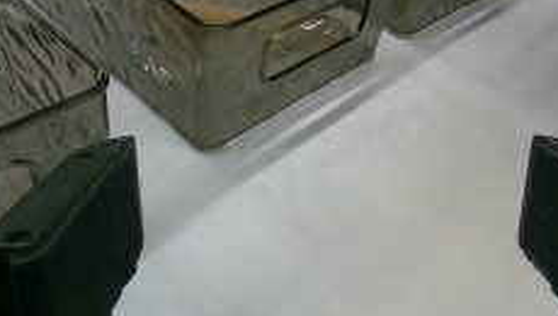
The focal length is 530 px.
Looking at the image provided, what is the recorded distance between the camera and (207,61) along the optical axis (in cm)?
22.8

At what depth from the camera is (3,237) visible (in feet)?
0.210

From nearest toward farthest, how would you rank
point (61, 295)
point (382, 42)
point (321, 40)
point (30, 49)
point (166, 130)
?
point (61, 295)
point (30, 49)
point (166, 130)
point (321, 40)
point (382, 42)

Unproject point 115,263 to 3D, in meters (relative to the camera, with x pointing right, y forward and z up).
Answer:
(-0.026, 0.086, -0.017)

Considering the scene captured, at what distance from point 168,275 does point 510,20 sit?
0.340 m

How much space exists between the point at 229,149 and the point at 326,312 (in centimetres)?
9.9

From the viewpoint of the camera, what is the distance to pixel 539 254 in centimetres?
9.8

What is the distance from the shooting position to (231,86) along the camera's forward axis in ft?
0.813

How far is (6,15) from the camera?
0.749 feet

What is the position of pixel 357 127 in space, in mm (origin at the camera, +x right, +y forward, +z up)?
(45, 300, 18)

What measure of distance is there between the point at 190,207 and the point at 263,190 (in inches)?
1.43

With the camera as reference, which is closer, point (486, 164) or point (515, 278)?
point (515, 278)

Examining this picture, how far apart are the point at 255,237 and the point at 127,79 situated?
0.392 ft

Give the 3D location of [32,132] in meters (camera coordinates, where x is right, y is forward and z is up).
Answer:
(-0.080, 0.171, 0.008)

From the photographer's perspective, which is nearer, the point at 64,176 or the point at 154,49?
the point at 64,176

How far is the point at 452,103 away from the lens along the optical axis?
12.86 inches

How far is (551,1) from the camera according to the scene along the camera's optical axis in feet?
1.462

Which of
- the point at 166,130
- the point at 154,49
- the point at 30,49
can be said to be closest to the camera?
the point at 30,49

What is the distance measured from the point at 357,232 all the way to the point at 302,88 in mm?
94

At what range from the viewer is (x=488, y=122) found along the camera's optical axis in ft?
1.046

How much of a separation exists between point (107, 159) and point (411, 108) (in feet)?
0.844

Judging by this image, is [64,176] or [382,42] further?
[382,42]

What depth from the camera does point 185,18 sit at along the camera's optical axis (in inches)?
8.67
